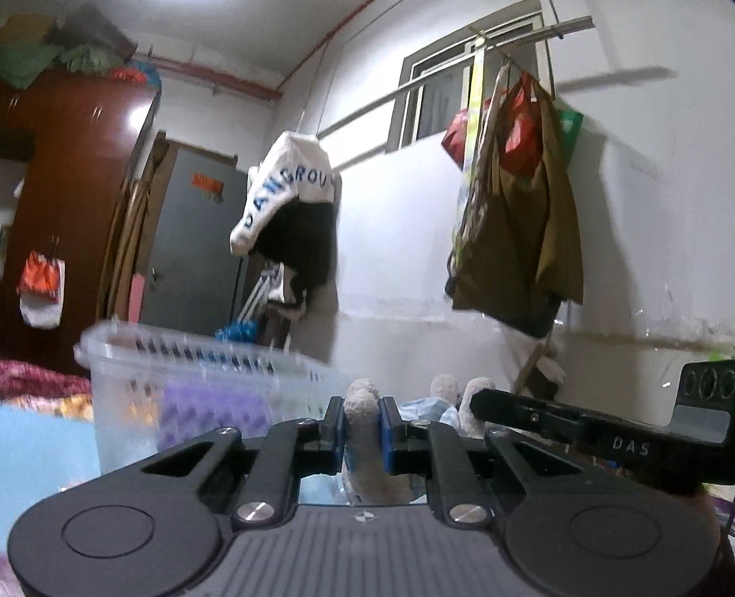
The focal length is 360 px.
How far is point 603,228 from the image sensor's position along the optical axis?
0.685 metres

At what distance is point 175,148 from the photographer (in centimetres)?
244.5

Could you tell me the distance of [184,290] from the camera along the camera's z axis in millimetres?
2473

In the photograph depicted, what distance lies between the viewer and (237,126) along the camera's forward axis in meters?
2.835

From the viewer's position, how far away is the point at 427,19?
4.548 feet

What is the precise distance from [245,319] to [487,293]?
1605 millimetres

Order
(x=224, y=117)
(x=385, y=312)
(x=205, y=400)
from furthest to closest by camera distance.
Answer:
(x=224, y=117) → (x=385, y=312) → (x=205, y=400)

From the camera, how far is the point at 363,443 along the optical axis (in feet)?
0.428

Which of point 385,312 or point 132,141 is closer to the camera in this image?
point 385,312

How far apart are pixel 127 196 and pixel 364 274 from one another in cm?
205.8

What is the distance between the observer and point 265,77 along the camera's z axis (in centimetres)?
279.9

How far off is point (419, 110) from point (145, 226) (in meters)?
2.149

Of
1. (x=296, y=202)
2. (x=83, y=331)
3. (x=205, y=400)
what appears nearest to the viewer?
(x=205, y=400)

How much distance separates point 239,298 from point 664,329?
2751 mm

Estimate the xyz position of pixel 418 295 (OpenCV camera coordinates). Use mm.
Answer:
(160, -11, 1126)

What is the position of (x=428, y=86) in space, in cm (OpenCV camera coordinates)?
(27.8, -96.9, 142.1)

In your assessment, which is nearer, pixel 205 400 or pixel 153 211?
pixel 205 400

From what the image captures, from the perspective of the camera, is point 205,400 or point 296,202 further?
point 296,202

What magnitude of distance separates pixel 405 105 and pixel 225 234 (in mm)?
1801

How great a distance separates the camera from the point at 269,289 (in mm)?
1719

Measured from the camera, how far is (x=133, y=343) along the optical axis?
0.364 meters

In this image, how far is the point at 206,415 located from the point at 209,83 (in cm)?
335.7

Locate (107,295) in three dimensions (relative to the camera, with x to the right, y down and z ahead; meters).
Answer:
(-1.833, -0.058, 2.063)
